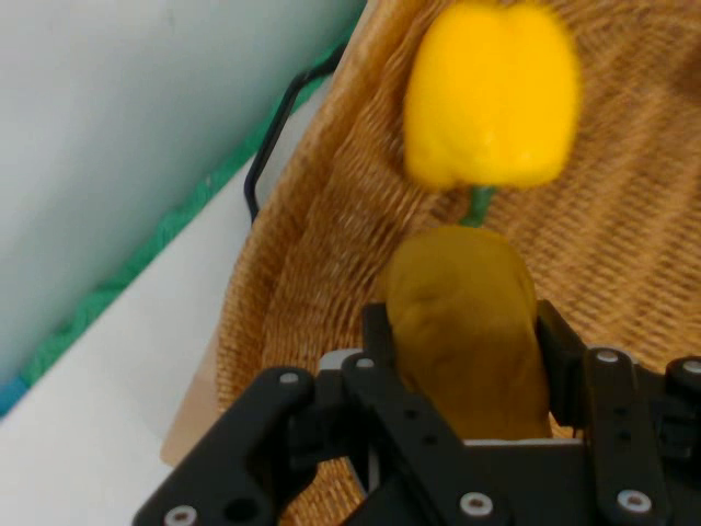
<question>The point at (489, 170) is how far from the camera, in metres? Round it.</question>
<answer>0.27 m</answer>
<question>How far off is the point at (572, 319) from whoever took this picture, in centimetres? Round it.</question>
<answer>31 cm</answer>
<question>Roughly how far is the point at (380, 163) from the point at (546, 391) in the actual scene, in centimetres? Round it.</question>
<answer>18 cm</answer>
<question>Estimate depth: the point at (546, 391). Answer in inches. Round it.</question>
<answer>7 in</answer>
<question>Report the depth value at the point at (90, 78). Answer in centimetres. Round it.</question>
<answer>46 cm</answer>
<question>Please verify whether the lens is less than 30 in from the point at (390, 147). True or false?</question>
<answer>true</answer>
